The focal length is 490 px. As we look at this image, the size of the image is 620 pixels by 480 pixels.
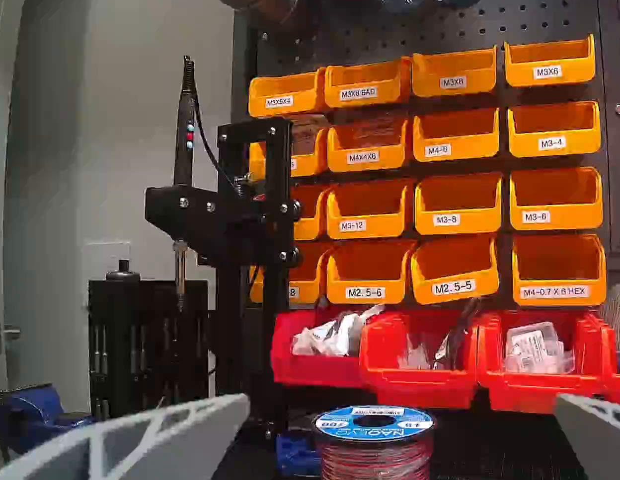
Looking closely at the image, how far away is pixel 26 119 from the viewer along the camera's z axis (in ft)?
3.554

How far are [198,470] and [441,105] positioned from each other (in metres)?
0.512

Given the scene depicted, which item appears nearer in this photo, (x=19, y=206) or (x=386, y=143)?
(x=386, y=143)

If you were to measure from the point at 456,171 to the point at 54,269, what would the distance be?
851 millimetres

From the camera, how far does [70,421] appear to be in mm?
432

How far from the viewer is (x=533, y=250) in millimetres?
476

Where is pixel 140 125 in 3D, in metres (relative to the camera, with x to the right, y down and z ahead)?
(-0.322, -0.216, 0.946)

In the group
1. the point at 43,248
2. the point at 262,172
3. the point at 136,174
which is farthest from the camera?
the point at 43,248

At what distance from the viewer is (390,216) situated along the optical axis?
520 mm

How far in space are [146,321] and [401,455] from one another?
1.031 feet

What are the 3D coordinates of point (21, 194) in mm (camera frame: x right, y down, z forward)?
(-629, -102, 1072)

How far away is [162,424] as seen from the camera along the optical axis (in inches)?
3.78

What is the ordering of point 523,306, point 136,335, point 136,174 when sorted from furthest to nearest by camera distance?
point 136,174 > point 136,335 > point 523,306

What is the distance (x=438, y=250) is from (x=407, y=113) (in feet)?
0.544

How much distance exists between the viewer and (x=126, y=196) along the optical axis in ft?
3.114

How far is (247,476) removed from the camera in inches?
17.92

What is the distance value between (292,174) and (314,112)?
0.078 metres

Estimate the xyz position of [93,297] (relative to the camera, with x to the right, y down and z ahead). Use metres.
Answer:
(-0.224, 0.057, 0.513)

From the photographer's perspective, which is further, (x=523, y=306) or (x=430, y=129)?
(x=430, y=129)

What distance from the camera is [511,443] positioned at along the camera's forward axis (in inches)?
19.46

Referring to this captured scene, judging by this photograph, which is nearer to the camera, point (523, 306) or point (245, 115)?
point (523, 306)

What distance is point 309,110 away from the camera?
0.574 meters

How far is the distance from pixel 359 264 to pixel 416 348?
0.123 meters
